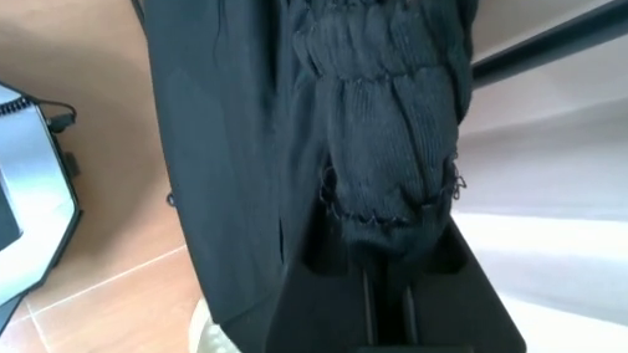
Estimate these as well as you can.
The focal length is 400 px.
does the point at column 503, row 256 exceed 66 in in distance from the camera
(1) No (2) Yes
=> (1)
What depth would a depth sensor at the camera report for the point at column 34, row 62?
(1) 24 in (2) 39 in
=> (2)
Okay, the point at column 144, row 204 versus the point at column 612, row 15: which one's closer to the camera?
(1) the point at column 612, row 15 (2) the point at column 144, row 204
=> (1)
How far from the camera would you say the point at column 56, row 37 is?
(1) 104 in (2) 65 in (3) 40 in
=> (3)
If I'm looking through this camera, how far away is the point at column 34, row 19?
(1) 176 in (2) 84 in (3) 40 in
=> (3)
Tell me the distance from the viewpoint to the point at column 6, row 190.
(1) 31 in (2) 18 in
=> (1)
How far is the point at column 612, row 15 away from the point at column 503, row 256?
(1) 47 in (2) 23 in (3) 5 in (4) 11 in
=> (2)
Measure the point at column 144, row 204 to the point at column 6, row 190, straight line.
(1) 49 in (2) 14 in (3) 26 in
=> (2)
